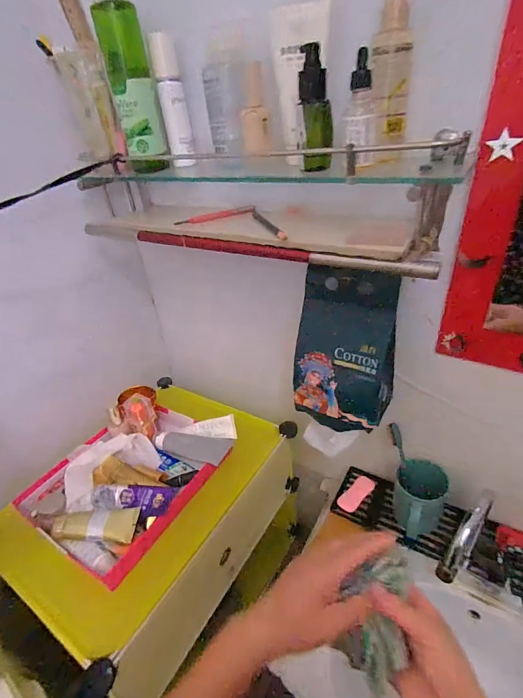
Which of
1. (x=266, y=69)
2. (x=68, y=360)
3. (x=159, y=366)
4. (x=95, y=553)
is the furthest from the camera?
(x=159, y=366)

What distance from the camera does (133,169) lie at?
550 mm

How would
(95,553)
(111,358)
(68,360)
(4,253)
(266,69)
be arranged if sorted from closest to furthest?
1. (266,69)
2. (95,553)
3. (4,253)
4. (68,360)
5. (111,358)

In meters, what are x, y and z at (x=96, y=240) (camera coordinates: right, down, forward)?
(-0.319, -0.210, 0.705)

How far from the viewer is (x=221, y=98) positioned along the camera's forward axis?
46.1cm

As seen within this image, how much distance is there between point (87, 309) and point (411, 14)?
2.238 feet

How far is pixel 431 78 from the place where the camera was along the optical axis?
0.40 metres

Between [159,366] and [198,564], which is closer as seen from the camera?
[198,564]

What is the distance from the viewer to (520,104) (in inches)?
14.21

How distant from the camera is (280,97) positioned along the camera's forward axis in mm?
446

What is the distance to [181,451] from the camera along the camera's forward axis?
0.68m

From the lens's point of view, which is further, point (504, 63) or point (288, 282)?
point (288, 282)

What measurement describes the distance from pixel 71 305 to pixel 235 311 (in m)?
0.32

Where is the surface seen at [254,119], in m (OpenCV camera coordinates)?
(-0.009, -0.294, 0.467)

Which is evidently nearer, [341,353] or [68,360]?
[341,353]

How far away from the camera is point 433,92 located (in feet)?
1.31

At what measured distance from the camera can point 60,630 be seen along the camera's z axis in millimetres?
466

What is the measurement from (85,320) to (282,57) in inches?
22.66

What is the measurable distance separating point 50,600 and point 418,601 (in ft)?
1.52

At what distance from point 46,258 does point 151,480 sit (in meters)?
0.43

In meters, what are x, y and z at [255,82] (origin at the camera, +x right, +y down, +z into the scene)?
(-0.007, -0.327, 0.448)

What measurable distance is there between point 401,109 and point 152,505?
625 millimetres

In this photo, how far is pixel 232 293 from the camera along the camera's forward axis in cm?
72.6
